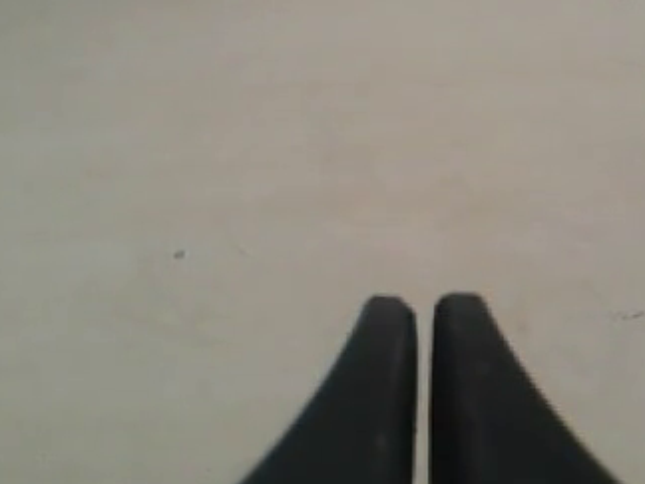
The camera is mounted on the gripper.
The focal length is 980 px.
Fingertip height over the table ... 17 cm
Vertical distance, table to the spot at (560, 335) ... 0 cm
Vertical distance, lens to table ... 27 cm
